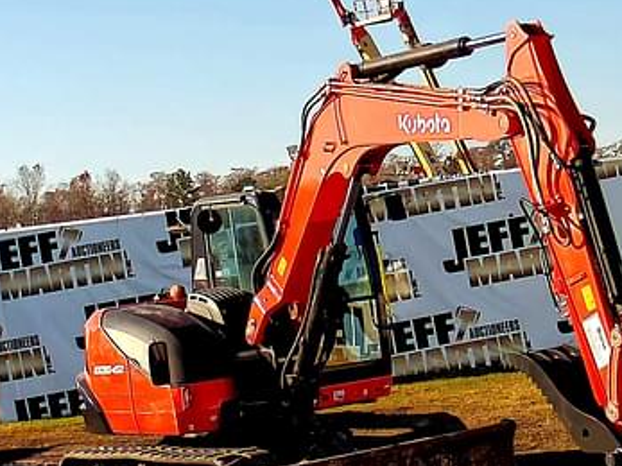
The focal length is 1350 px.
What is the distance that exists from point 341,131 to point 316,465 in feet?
8.32

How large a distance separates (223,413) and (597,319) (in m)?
3.87

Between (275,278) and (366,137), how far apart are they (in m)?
1.64

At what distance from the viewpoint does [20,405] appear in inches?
816

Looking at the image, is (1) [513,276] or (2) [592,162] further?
(1) [513,276]

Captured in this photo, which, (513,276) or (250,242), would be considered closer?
(250,242)

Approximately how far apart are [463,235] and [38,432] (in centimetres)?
738

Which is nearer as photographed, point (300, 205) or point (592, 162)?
point (592, 162)

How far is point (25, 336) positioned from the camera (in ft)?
68.9

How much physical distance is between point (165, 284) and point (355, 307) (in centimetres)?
1021

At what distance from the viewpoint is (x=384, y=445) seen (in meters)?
11.2

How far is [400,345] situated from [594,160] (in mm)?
13045

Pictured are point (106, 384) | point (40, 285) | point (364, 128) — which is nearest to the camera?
point (364, 128)

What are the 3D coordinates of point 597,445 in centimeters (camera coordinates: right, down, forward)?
(184, 136, 853)

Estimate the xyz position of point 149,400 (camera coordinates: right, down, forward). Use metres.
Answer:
(-1.35, 1.40, 11.32)

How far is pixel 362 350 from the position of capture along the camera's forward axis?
11.6 m

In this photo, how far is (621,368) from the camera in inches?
322

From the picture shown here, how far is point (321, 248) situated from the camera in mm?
10856

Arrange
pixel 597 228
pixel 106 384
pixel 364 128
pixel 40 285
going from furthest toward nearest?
1. pixel 40 285
2. pixel 106 384
3. pixel 364 128
4. pixel 597 228

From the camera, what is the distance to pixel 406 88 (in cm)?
966

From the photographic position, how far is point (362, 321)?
456 inches

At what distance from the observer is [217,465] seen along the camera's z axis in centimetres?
1019

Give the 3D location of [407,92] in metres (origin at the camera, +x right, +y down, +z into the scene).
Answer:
(0.69, -1.00, 9.66)
